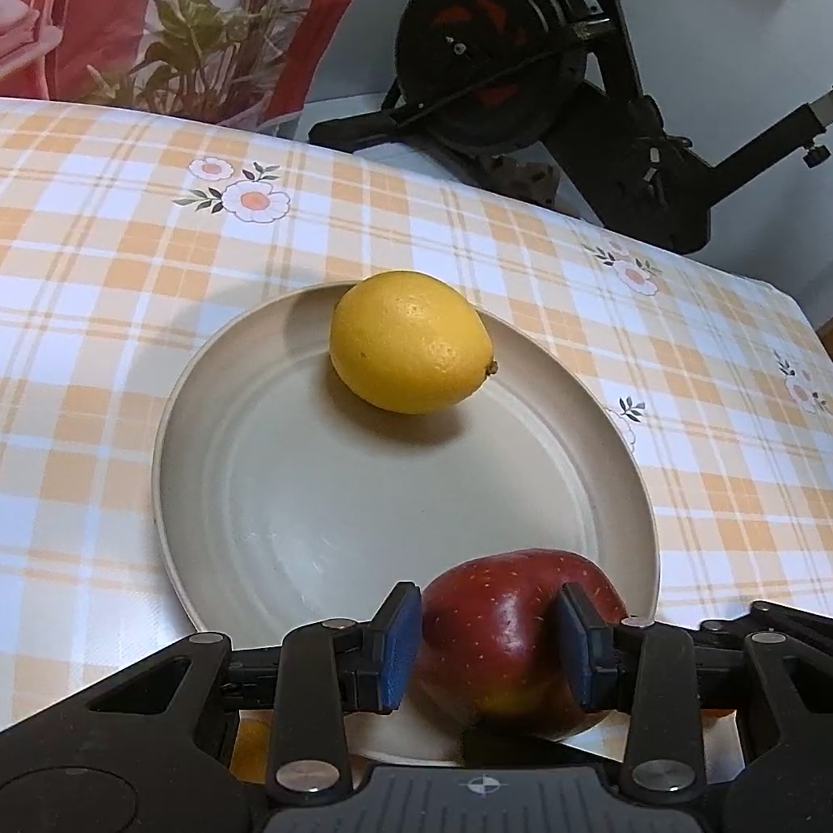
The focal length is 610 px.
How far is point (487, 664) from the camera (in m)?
0.141
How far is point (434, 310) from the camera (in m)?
0.217
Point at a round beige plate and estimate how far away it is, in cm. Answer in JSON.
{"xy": [297, 500], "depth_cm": 21.1}
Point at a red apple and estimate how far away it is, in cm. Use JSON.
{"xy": [486, 661], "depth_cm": 14.1}
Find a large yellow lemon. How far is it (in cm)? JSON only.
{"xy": [410, 343], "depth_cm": 21.3}
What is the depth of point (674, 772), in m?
0.061
